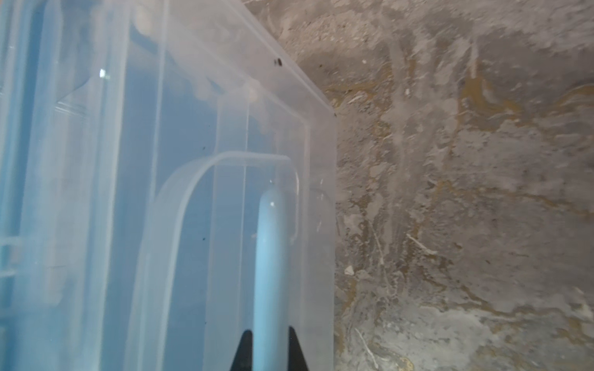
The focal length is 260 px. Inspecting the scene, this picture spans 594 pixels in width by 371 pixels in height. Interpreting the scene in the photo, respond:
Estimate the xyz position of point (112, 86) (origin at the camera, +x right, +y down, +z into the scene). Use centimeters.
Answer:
(-5.9, -3.0, 7.6)

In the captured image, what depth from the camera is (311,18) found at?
0.217 m

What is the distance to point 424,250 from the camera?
16.1 centimetres

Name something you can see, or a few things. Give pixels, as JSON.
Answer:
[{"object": "handle", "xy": [270, 249]}]

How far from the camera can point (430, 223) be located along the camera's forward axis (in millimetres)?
161

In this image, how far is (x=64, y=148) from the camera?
73 millimetres

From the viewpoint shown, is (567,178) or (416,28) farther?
(416,28)

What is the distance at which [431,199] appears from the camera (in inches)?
6.41

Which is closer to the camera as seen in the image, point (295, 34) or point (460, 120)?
point (460, 120)

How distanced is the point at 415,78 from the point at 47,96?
185mm

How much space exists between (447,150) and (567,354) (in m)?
0.100

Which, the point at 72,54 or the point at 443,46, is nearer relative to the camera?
the point at 72,54

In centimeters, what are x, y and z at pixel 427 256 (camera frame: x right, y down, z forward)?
(7.3, 3.9, 16.0)

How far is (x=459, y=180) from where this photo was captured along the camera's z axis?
158 mm

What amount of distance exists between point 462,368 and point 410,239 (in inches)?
2.55

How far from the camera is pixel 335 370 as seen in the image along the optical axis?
0.567 ft

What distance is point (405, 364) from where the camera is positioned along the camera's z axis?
0.157m
